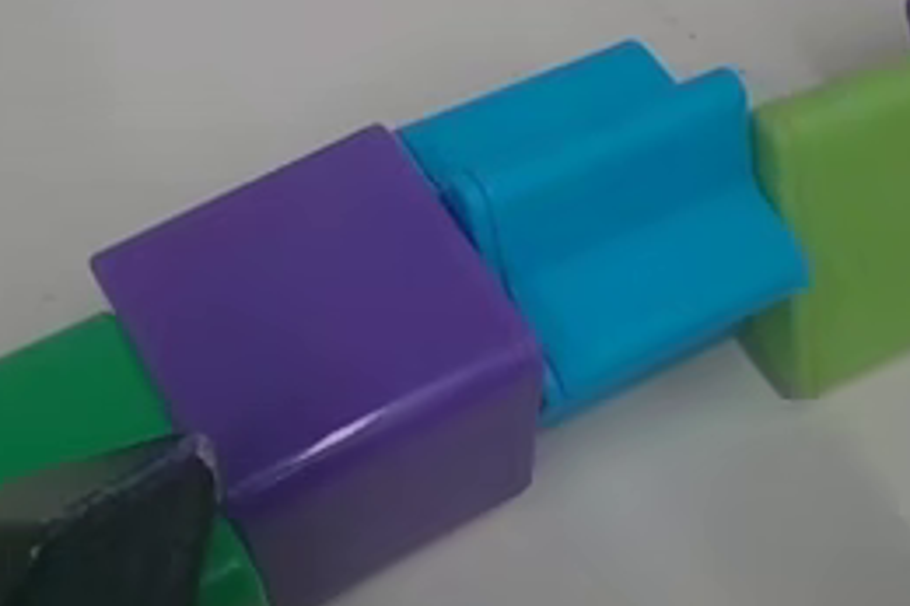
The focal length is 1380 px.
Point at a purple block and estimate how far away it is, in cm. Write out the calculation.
Location: (320, 324)
Edges: (246, 182), (436, 533)
Size in pixels = sqrt((436 - 246)**2 + (533 - 182)**2) = 399 px
True size ~ 4.0 cm
Distance = focal length * true size / size in pixels = 1380 * 4.0 / 399 = 13.8 cm
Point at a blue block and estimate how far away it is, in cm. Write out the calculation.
Location: (600, 176)
Edges: (551, 70), (692, 348)
Size in pixels = sqrt((692 - 551)**2 + (348 - 70)**2) = 312 px
True size ~ 3.3 cm
Distance = focal length * true size / size in pixels = 1380 * 3.3 / 312 = 14.6 cm
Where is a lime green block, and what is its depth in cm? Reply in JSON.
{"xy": [887, 166], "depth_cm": 14.8}
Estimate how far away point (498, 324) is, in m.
0.128
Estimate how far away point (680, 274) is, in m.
0.142
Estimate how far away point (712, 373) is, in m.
0.163
